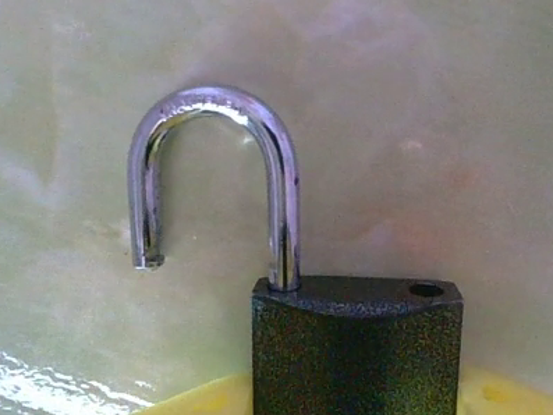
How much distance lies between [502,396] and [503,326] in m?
0.016

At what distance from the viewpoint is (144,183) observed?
9.0cm

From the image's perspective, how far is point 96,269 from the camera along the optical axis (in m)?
0.094

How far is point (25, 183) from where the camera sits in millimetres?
91

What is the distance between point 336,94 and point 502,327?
0.049 m

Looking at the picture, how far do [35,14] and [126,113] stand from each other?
0.064ft

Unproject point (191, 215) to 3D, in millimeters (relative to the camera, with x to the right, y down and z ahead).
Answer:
(-13, 1, 90)

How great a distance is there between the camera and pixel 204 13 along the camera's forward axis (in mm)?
83

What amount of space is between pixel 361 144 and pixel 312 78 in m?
0.013

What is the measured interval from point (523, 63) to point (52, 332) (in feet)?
0.293

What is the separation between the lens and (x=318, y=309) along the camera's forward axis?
0.079 m

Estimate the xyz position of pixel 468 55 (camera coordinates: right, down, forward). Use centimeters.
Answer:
(3.0, -2.4, 8.0)

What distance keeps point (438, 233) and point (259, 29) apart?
0.141 feet

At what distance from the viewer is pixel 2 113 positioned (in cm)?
8.9

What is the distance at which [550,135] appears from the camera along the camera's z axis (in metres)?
0.082

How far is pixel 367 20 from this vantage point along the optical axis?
0.081m

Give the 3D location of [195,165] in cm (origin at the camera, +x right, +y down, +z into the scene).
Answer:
(-1.3, -0.7, 8.8)

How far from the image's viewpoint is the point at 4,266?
95 millimetres
